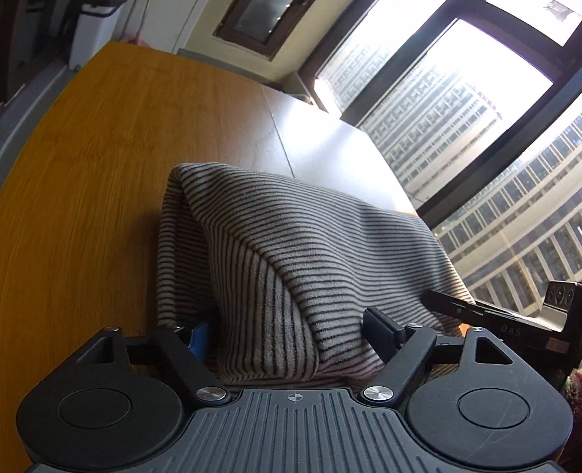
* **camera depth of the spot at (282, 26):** 145.1 cm.
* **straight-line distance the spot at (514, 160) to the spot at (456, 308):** 84.9 cm.
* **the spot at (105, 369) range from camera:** 6.0 cm.
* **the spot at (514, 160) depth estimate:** 71.0 cm.
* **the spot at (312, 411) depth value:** 5.5 cm.
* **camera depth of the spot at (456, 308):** 21.4 cm.
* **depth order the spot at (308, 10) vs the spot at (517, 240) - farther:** The spot at (308, 10).
